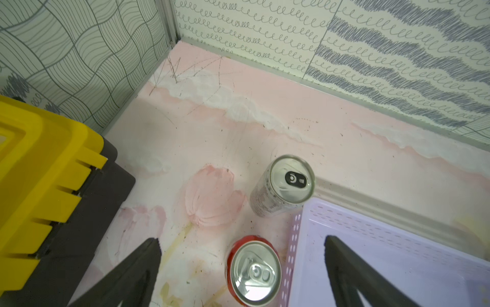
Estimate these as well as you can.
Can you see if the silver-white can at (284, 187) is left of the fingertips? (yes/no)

No.

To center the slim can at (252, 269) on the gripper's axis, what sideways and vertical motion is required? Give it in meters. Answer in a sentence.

The in-plane displacement from the gripper axis to the slim can at (252, 269) amounts to 0.011 meters right and 0.099 meters down.

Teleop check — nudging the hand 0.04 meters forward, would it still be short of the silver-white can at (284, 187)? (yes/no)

Yes.

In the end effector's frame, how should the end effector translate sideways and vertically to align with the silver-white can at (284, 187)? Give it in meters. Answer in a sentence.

Aligning the claw with the silver-white can at (284, 187) in the tool frame takes 0.048 meters right and 0.032 meters down.

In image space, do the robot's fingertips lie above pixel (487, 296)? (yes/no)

Yes.

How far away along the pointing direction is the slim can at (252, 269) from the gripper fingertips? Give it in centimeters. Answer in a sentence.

The approach depth from the fingertips to the slim can at (252, 269) is about 4.6 centimeters.

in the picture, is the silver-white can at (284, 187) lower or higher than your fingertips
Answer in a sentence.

The silver-white can at (284, 187) is higher in the picture.

